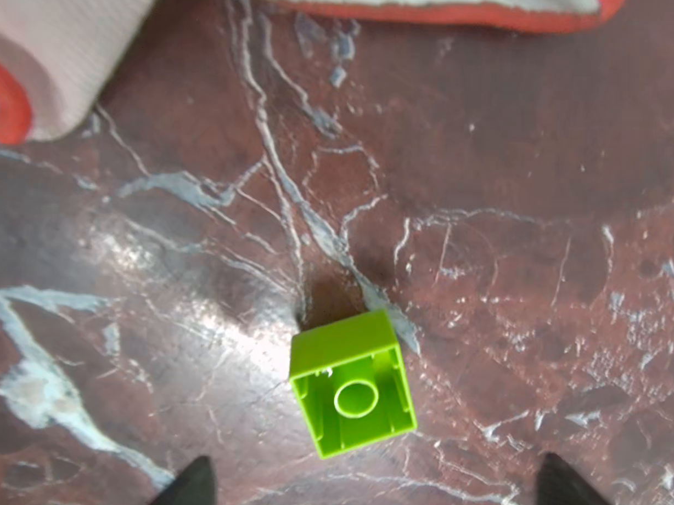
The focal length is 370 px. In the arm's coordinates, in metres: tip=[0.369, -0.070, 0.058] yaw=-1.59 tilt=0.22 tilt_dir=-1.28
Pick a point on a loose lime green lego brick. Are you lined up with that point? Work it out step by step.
Loose lime green lego brick: at (354, 383)
Spot straight below the gripper: (362, 410)
Error right in the picture ~ -0.001 m
Error up in the picture ~ 0.005 m
Picture right, in the arm's axes = (cos(yaw), sin(yaw)) = (cos(-1.59), sin(-1.59)) = (-0.019, -1.000)
Picture up, in the arm's axes = (-sin(yaw), cos(yaw)) = (1.000, -0.019)
Move = error right * picture right + error up * picture up = -0.001 * (-0.019, -1.000) + 0.005 * (1.000, -0.019) = (0.005, 0.001) m
Goal = tip + move = (0.369, -0.070) + (0.005, 0.001) = (0.374, -0.069) m
Distance to move = sqrt(0.005**2 + 0.001**2) = 0.005 m
Lined up (within 0.02 m)? 0.005 < 0.02, so yes
